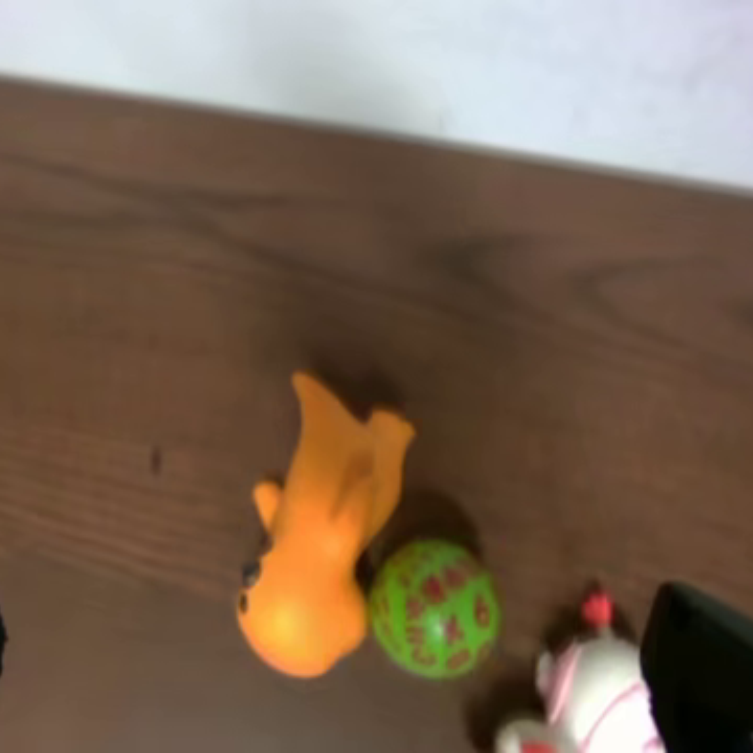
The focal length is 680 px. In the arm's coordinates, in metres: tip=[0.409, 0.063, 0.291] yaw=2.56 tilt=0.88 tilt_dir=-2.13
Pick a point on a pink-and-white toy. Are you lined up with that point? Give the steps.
Pink-and-white toy: pixel (590, 680)
Going straight down, the gripper lands at: (316, 663)
Gap right in the image ~ 0.133 m
Gap up in the image ~ -0.007 m
Image right, in the arm's axes = (cos(yaw), sin(yaw)) = (cos(2.56), sin(2.56)) = (-0.836, 0.549)
Image up, in the arm's axes = (-sin(yaw), cos(yaw)) = (-0.549, -0.836)
Move = gap right * image right + gap up * image up = 0.133 * (-0.836, 0.549) + (-0.007) * (-0.549, -0.836) = (-0.107, 0.079) m
Goal = tip + move = (0.409, 0.063) + (-0.107, 0.079) = (0.302, 0.142) m
Distance to move = sqrt((-0.107)**2 + 0.079**2) = 0.133 m
Lined up (within 0.02 m)? 0.133 >= 0.02, so no
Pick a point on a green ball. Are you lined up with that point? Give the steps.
Green ball: pixel (434, 595)
Going straight down, the gripper lands at: (316, 663)
Gap right in the image ~ 0.056 m
Gap up in the image ~ 0.031 m
Image right, in the arm's axes = (cos(yaw), sin(yaw)) = (cos(2.56), sin(2.56)) = (-0.836, 0.549)
Image up, in the arm's axes = (-sin(yaw), cos(yaw)) = (-0.549, -0.836)
Move = gap right * image right + gap up * image up = 0.056 * (-0.836, 0.549) + 0.031 * (-0.549, -0.836) = (-0.064, 0.005) m
Goal = tip + move = (0.409, 0.063) + (-0.064, 0.005) = (0.345, 0.068) m
Distance to move = sqrt((-0.064)**2 + 0.005**2) = 0.064 m
Lined up (within 0.02 m)? 0.064 >= 0.02, so no
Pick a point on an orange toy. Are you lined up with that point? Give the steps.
Orange toy: pixel (302, 603)
Going straight down, the gripper lands at: (316, 663)
Gap right in the image ~ -0.007 m
Gap up in the image ~ 0.027 m
Image right, in the arm's axes = (cos(yaw), sin(yaw)) = (cos(2.56), sin(2.56)) = (-0.836, 0.549)
Image up, in the arm's axes = (-sin(yaw), cos(yaw)) = (-0.549, -0.836)
Move = gap right * image right + gap up * image up = -0.007 * (-0.836, 0.549) + 0.027 * (-0.549, -0.836) = (-0.009, -0.026) m
Goal = tip + move = (0.409, 0.063) + (-0.009, -0.026) = (0.400, 0.037) m
Distance to move = sqrt((-0.009)**2 + (-0.026)**2) = 0.028 m
Lined up (within 0.02 m)? 0.028 >= 0.02, so no
